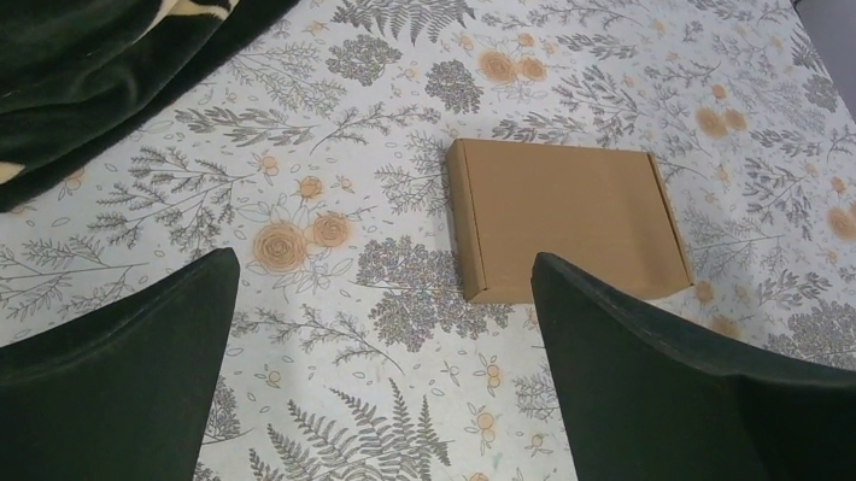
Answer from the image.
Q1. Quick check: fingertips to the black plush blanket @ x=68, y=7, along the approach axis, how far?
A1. roughly 216 millimetres

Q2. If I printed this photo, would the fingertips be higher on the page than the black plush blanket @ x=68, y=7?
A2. no

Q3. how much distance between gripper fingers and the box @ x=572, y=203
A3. roughly 329 millimetres

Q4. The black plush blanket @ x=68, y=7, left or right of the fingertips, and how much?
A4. left: 204 millimetres

